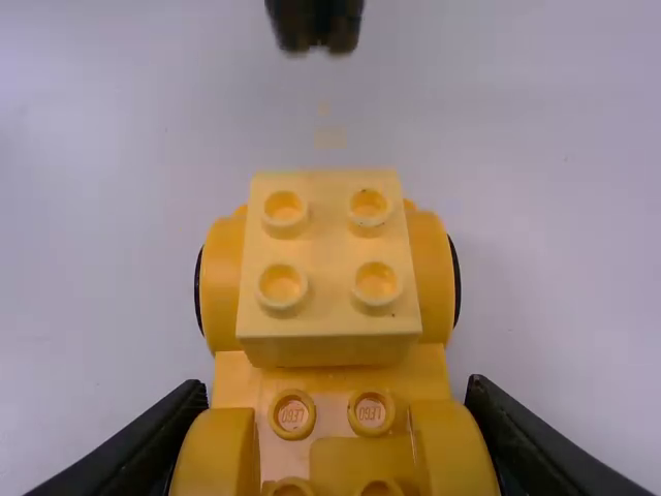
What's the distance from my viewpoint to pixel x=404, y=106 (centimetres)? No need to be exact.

Close to 16 cm.

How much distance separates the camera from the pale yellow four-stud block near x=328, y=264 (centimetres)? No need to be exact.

It's about 8 cm away.

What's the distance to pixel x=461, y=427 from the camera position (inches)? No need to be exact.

3 in.

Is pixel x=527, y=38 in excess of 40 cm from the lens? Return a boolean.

false

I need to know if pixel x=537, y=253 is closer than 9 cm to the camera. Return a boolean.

false

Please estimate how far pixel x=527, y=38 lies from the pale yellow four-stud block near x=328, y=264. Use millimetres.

164 mm

